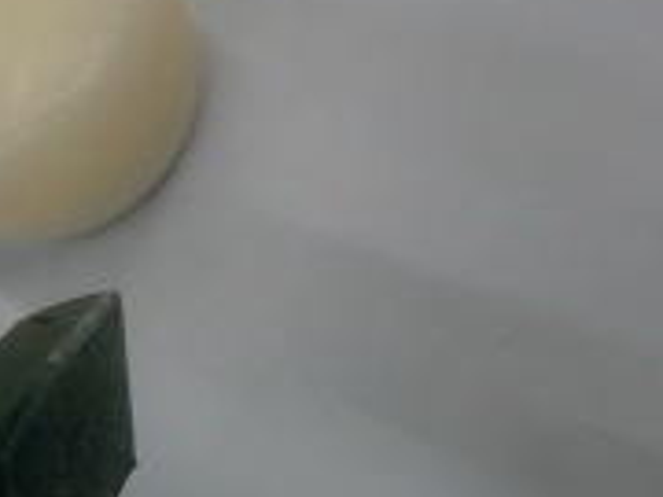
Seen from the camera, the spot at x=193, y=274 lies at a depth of 15.2 centimetres.
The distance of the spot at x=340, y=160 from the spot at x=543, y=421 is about 6.1 centimetres.
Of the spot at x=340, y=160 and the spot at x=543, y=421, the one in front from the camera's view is the spot at x=543, y=421.
